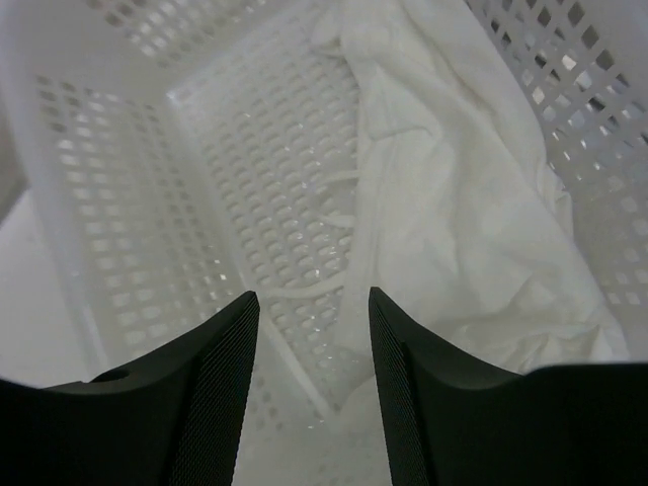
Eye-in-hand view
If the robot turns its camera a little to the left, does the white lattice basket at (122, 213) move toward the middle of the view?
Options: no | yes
yes
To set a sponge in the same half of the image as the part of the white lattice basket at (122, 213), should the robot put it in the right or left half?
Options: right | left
left
